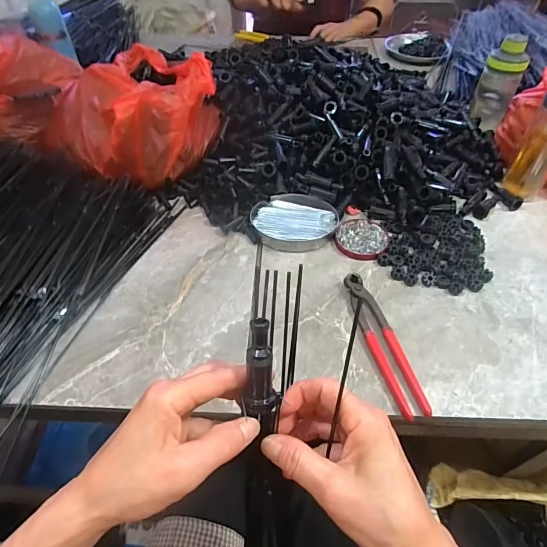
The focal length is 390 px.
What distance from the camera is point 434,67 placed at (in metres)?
1.039

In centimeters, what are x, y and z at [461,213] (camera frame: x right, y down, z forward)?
(31.3, -10.0, 64.2)

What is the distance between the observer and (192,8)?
1772mm

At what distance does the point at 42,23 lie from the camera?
79.7cm

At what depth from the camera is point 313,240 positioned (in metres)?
0.582

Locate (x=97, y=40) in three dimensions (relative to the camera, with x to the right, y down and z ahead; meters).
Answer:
(-0.474, -0.628, 1.042)

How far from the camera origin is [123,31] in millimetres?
1162

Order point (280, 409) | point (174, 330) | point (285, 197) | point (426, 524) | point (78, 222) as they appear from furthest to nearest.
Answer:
point (285, 197) > point (78, 222) > point (174, 330) > point (280, 409) > point (426, 524)

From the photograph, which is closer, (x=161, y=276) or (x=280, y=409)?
(x=280, y=409)

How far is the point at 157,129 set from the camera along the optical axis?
0.618 m

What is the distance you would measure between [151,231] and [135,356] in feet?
0.730

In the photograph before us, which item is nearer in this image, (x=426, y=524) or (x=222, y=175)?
(x=426, y=524)

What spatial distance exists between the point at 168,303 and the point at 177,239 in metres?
0.125

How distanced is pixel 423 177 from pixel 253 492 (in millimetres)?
540

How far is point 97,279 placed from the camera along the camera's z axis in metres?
0.528

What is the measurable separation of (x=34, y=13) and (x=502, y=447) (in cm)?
129.6

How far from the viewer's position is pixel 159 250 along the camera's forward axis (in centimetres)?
59.1

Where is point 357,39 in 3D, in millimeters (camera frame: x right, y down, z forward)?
(251, -700, 1156)

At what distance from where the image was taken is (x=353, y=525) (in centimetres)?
23.6

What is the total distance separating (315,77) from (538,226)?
1.540 ft

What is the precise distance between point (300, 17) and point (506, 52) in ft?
2.646

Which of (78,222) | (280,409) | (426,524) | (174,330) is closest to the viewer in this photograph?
(426,524)

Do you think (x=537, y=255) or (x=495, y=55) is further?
(x=495, y=55)
